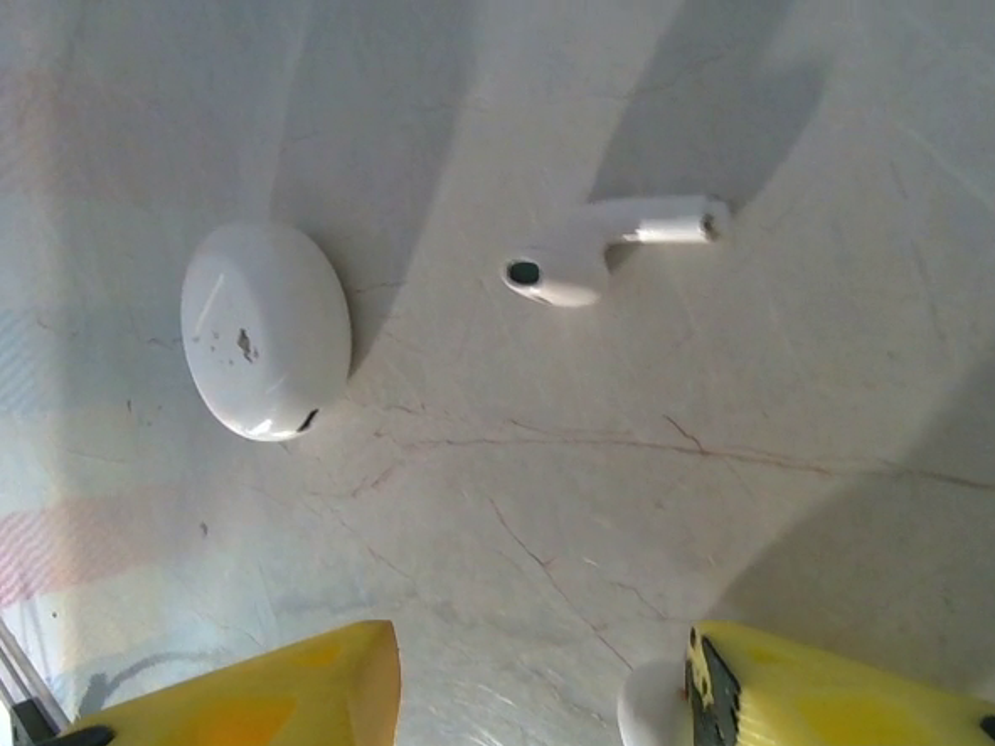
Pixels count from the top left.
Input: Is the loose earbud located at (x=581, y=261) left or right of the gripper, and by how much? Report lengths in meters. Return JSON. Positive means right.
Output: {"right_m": 0.006}
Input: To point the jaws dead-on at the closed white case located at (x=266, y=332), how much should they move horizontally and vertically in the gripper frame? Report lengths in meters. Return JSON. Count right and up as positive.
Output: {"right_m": -0.055, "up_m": 0.027}
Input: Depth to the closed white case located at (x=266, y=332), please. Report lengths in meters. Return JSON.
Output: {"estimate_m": 0.133}
